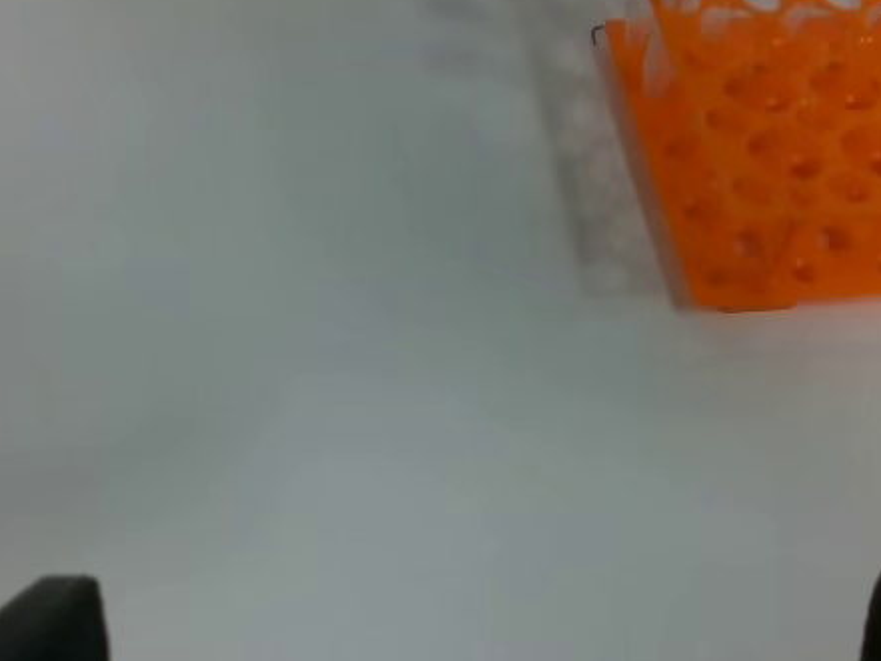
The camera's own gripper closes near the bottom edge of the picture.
Prompt: For the next grasp on the test tube rack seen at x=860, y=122, shift left or shift right?
[1] left [2] right
Response: 2

Prompt: In this picture, how far from the camera is the test tube rack?
[1] 46.2 cm [2] 96.9 cm [3] 66.9 cm [4] 140.2 cm
Response: 1

